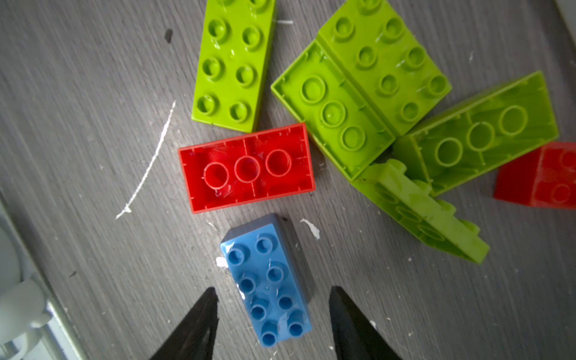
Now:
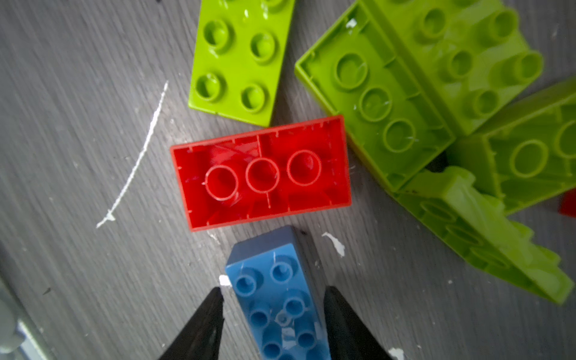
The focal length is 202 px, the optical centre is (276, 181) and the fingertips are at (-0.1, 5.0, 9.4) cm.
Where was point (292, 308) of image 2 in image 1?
[274, 276]
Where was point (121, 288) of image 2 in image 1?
[134, 270]
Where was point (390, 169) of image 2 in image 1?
[348, 163]
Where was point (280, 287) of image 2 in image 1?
[263, 258]
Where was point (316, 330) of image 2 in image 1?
[293, 295]
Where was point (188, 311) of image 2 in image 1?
[190, 290]
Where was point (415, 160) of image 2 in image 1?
[369, 156]
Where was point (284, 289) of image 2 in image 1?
[267, 260]
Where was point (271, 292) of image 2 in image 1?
[256, 263]
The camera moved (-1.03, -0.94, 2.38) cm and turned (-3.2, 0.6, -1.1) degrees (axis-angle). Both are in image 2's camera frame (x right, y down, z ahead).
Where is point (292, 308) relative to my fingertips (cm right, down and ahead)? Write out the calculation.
In image 1: (274, 276)
Lens distortion: small
Without the rotation = (274, 276) rotated by (3.2, -0.6, 1.1) degrees = (270, 263)
Disparity in y = 263 − 308 = -45 px
Pixels from centre = 263 − 181 = 82 px
Depth = (focal length × move down − pixels from centre × move ahead) / disparity = (202 × (-0.94) − 82 × 2.38) / (-45) = (-189.88 − 195.16) / (-45) = -385.04 / (-45) = 8.6 cm
Right of the camera ≈ 0.7 cm
Down from the camera ≈ 5.0 cm
Offset = (right, down, depth) − fingertips = (0.7, 5.0, 8.6) − (-0.1, 5.0, 9.4) = (0.8, 0.0, -0.8) cm
If I closed now, would that point be between the fingertips? yes
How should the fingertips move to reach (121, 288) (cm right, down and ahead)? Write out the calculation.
In image 1: (134, 270)
Lens distortion: small
Without the rotation = (134, 270) rotated by (3.2, -0.6, 1.1) degrees = (132, 255)
Disparity in y = 255 − 288 = -33 px
Pixels from centre = 255 − 181 = 74 px
Depth = (focal length × move down − pixels from centre × move ahead) / disparity = (202 × (-0.94) − 74 × 2.38) / (-33) = (-189.88 − 176.12) / (-33) = -366 / (-33) = 11.1 cm
Right of the camera ≈ -8.5 cm
Down from the camera ≈ 5.5 cm
Offset = (right, down, depth) − fingertips = (-8.5, 5.5, 11.1) − (-0.1, 5.0, 9.4) = (-8.4, 0.5, 1.7) cm
If I closed now, would that point be between the fingertips? no
